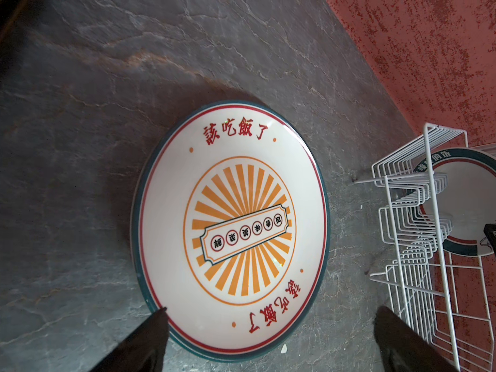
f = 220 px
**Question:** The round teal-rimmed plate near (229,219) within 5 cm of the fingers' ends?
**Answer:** No

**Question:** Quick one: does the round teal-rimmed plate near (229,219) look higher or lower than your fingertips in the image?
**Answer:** Higher

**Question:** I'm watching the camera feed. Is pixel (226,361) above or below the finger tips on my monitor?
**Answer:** Below

